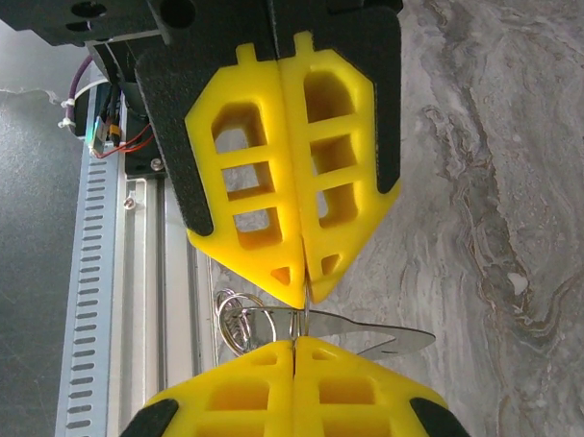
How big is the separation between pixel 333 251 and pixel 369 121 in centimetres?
3.1

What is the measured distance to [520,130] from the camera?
1.454 ft

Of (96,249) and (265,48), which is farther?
(96,249)

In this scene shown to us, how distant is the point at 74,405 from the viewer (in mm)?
304

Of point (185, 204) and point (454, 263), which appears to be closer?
point (185, 204)

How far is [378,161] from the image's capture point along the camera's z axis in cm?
8.4

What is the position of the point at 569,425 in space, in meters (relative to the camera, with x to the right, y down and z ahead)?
(0.228, 0.171, 0.311)

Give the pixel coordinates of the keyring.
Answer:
(223, 325)

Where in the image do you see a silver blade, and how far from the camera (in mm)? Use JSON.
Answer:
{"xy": [389, 333], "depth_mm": 335}

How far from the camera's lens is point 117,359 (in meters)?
0.320

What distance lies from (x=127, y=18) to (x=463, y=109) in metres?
0.453

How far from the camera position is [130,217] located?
0.378 meters

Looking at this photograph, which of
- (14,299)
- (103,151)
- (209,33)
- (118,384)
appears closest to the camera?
(209,33)

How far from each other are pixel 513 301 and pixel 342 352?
34.0 cm

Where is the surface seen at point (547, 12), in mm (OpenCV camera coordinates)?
(370, -300, 539)

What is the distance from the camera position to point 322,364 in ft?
0.251

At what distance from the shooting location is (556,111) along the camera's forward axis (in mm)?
458

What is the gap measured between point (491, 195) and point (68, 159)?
1.508ft

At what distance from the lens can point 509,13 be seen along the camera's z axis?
535 millimetres
